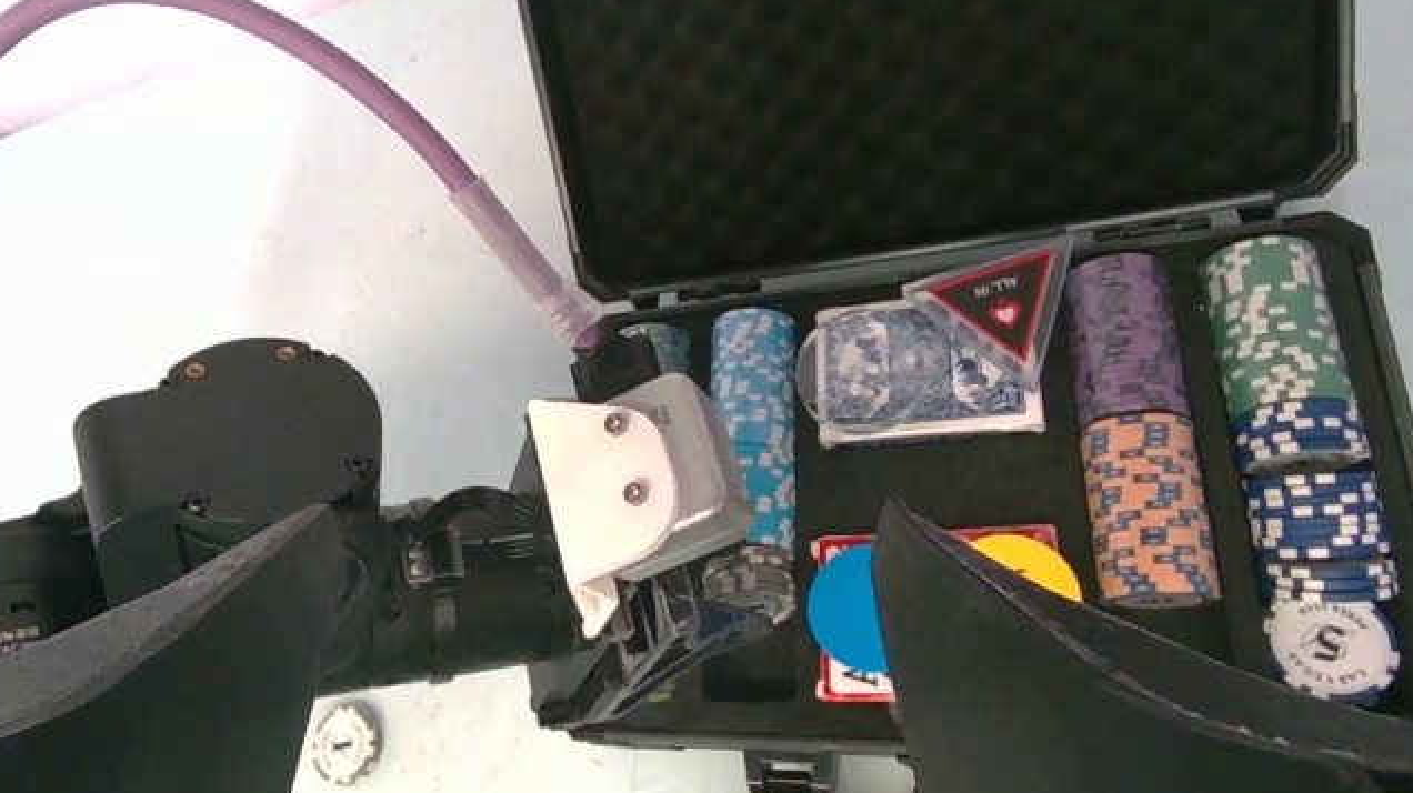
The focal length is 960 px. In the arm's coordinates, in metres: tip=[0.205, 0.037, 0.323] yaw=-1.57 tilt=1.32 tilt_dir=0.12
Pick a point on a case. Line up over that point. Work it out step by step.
Case: pixel (889, 78)
Spot straight below the gripper: (906, 716)
Offset right in the picture ~ 0.036 m
Offset up in the picture ~ 0.263 m
Picture right, in the arm's axes = (cos(yaw), sin(yaw)) = (cos(-1.57), sin(-1.57)) = (0.001, -1.000)
Picture up, in the arm's axes = (-sin(yaw), cos(yaw)) = (1.000, 0.001)
Move = offset right * picture right + offset up * picture up = 0.036 * (0.001, -1.000) + 0.263 * (1.000, 0.001) = (0.263, -0.036) m
Goal = tip + move = (0.205, 0.037) + (0.263, -0.036) = (0.468, 0.001) m
Length of the move = sqrt(0.263**2 + (-0.036)**2) = 0.265 m
Lined up before the move (within 0.02 m)? 0.265 >= 0.02, so no
